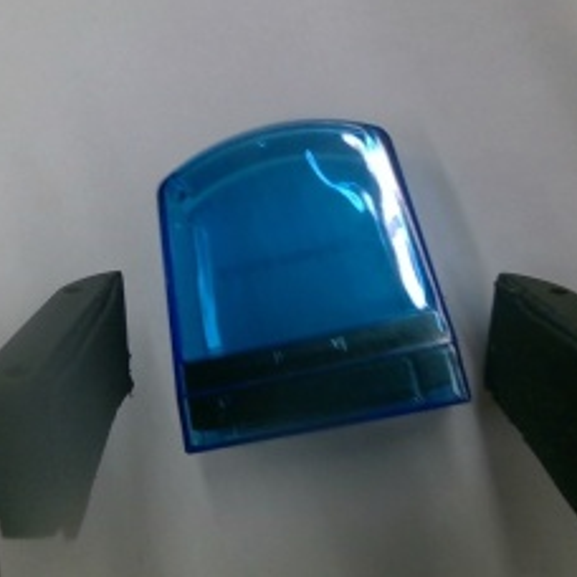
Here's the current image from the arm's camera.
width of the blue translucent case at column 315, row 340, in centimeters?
It's about 4.6 centimeters across.
